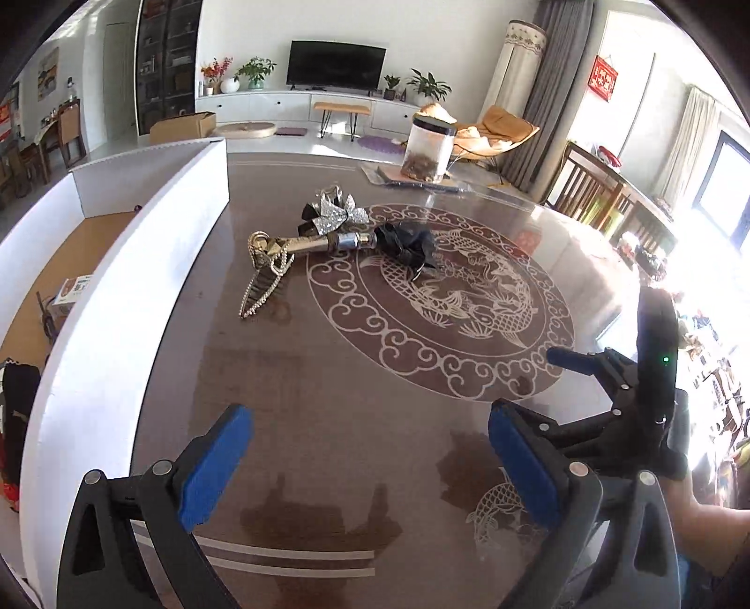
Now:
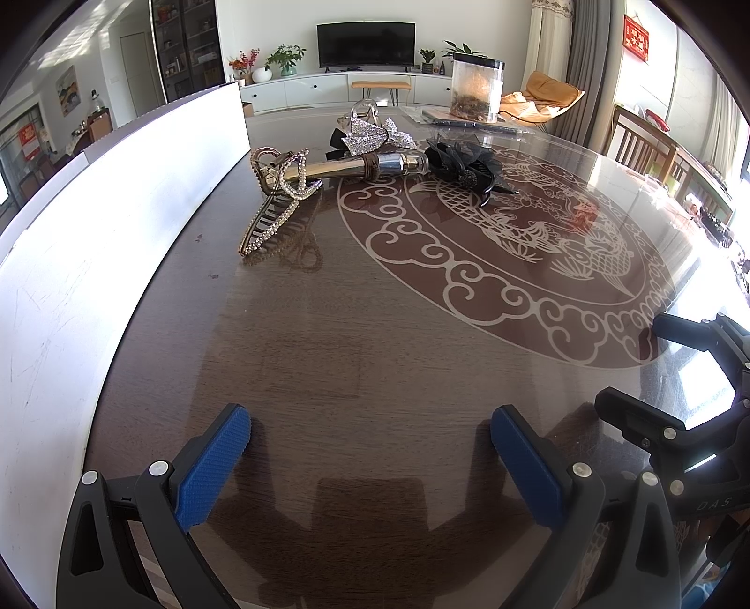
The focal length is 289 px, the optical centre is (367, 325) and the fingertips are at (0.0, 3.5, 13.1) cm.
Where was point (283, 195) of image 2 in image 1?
[268, 270]
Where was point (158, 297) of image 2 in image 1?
[175, 344]
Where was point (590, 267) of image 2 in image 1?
[491, 327]
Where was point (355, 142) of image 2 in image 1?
[322, 223]
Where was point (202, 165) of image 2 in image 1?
[198, 224]
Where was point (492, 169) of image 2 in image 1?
[425, 249]
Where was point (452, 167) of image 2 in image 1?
[394, 245]
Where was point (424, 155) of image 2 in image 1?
[374, 233]
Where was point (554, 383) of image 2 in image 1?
[447, 413]
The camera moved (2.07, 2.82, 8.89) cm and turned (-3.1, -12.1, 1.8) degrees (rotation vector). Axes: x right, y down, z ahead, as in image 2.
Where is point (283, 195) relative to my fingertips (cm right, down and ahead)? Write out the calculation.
Match in image 1: (268, 270)
Lens distortion: too large to triangulate
Depth ≈ 19.1 cm
Right of the camera ≈ -6.2 cm
Down from the camera ≈ -9.5 cm
Offset = (right, down, depth) − fingertips = (-6.2, -9.5, 19.1) − (0.0, 3.5, 13.1) = (-6.2, -13.0, 6.0) cm
Between the fingers? no
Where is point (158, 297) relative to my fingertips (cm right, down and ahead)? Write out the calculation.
Match in image 1: (175, 344)
Lens distortion: significant, but it mostly cancels in the depth
Corrected for the turn = (175, 344) rotated by (3.1, 12.1, -1.8) degrees = (254, 332)
Shift in x = 254 − 158 = 96 px
Pixels from centre = 254 − 367 = -113 px
Depth = (focal length × move right − pixels from centre × move ahead) ÷ shift = (289 × 2.07 − (-113) × 8.89) ÷ 96 = (598.23 − (-1004.57)) ÷ 96 = 1602.8 ÷ 96 = 16.7 cm
Right of the camera ≈ -15.0 cm
Down from the camera ≈ -2.0 cm
Offset = (right, down, depth) − fingertips = (-15.0, -2.0, 16.7) − (0.0, 3.5, 13.1) = (-15.0, -5.5, 3.6) cm
Between the fingers? no
